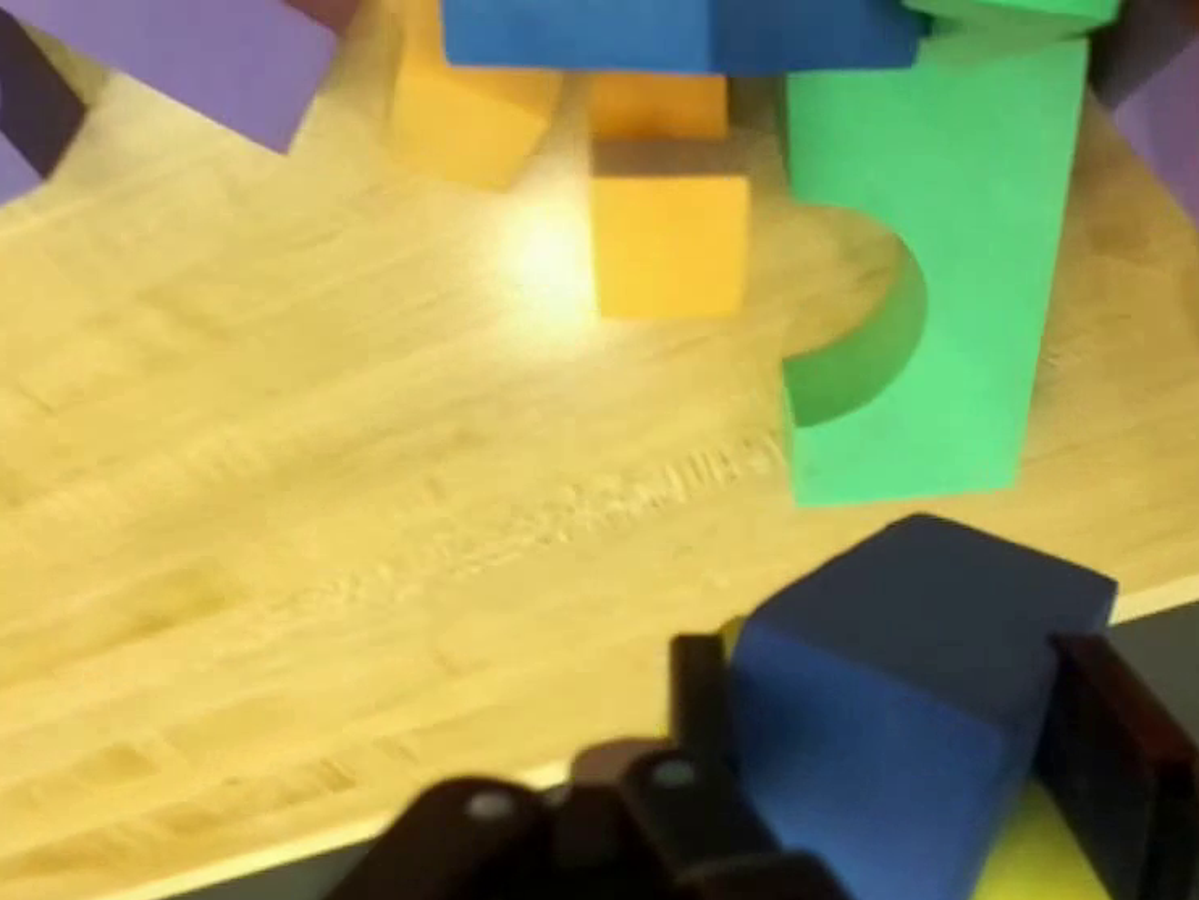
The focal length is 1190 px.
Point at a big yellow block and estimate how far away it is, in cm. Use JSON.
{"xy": [668, 183], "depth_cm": 26.7}
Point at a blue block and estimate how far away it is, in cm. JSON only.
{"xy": [891, 668], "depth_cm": 15.2}
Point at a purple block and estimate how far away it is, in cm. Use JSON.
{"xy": [1149, 83], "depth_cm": 29.5}
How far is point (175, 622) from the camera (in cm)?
47.9
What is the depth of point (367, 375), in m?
0.395
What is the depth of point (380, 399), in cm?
40.3
